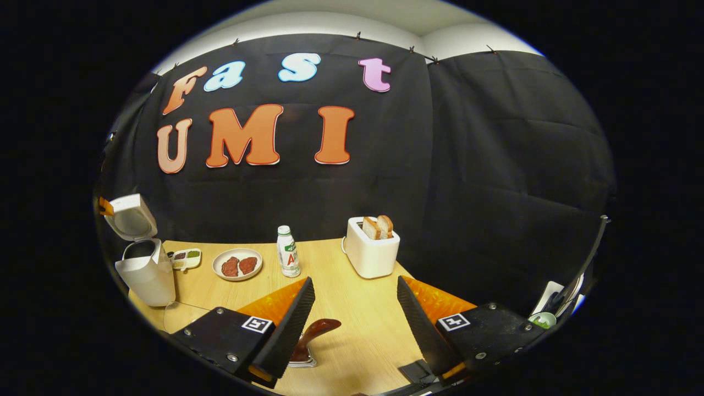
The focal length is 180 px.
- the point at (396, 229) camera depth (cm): 98.0
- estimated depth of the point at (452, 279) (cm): 72.0
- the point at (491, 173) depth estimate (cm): 57.6
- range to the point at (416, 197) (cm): 96.1
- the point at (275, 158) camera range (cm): 69.0
